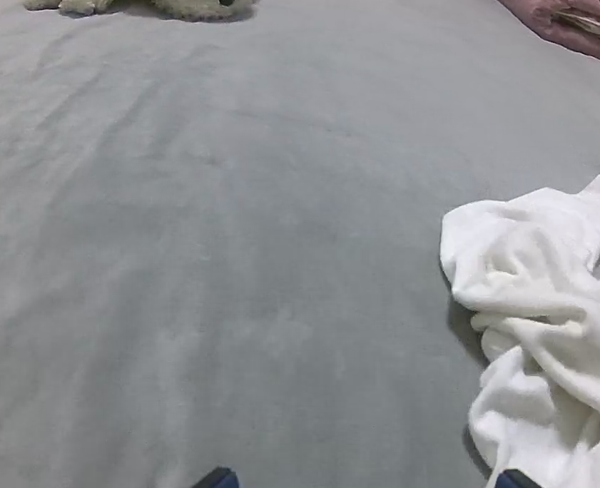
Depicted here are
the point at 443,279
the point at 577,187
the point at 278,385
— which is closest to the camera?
the point at 278,385

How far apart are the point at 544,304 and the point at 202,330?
134 millimetres

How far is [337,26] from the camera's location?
0.564 m

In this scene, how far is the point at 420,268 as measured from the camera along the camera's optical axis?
0.255 m

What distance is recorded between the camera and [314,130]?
34.7 centimetres

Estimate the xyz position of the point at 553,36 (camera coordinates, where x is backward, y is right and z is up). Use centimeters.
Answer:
(-82.8, 43.0, 39.3)

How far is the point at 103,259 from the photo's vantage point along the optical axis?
22.2 cm

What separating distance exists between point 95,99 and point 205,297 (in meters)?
0.204

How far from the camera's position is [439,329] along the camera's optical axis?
0.736 feet

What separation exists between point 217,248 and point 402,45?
41.3cm

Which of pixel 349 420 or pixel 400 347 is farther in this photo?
pixel 400 347

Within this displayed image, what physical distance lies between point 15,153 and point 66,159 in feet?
0.119

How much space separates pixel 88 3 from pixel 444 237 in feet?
1.454

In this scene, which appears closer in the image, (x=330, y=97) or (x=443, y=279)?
(x=443, y=279)

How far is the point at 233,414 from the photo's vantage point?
17.4cm

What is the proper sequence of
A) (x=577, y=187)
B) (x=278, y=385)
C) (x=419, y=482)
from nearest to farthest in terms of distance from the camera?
1. (x=419, y=482)
2. (x=278, y=385)
3. (x=577, y=187)

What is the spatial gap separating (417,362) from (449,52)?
1.565 ft

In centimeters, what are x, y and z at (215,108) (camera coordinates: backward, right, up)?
(-35.2, -5.8, 9.3)

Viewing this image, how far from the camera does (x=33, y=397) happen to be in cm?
16.5

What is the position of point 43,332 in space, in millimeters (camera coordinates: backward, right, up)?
(-188, -99, -29)

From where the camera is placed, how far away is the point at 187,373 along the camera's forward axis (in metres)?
0.185

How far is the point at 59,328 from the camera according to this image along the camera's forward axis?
190 millimetres

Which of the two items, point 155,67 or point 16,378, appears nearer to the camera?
point 16,378
